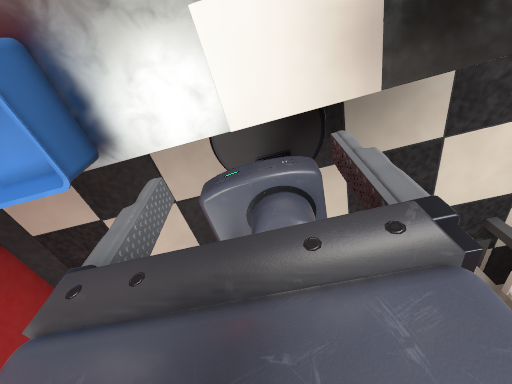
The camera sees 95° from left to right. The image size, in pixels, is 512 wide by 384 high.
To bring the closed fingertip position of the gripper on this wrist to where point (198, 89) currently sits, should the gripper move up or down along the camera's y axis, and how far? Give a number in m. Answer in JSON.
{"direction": "up", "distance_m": 0.201}

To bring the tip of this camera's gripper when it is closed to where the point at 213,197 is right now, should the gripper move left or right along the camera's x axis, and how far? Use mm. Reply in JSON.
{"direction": "left", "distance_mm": 88}

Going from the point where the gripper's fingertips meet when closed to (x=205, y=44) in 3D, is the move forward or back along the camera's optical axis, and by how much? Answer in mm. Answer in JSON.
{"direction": "forward", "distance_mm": 293}

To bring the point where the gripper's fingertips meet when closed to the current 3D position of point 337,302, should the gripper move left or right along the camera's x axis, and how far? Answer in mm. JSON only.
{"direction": "right", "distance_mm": 22}

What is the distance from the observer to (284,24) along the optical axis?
0.434 metres

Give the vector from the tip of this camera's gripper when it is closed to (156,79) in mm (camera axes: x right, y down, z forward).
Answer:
(-198, -216, 328)

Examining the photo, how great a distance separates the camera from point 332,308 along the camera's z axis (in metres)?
0.046

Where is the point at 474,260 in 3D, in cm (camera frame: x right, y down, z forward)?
(6.0, 1.9, 6.4)

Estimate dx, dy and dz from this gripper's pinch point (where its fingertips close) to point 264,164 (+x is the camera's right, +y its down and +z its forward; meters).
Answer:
(0.025, -0.047, 0.373)

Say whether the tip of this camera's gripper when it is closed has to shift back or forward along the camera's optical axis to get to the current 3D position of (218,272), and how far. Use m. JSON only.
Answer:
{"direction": "back", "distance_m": 0.094}

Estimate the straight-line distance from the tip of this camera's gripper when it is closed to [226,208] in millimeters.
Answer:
392

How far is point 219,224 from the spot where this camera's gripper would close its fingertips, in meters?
0.428

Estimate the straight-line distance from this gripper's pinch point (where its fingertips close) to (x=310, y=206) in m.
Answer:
0.383

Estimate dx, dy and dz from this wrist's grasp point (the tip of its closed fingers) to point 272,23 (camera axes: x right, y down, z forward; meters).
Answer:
(0.037, -0.295, 0.278)

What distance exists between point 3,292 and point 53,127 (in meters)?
2.237

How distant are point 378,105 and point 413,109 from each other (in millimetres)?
213

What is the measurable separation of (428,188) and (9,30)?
210.1cm

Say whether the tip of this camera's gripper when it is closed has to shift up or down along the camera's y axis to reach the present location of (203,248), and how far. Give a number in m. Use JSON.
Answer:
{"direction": "down", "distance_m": 0.032}

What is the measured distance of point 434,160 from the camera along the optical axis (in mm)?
1547

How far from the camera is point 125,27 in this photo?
43.4 cm
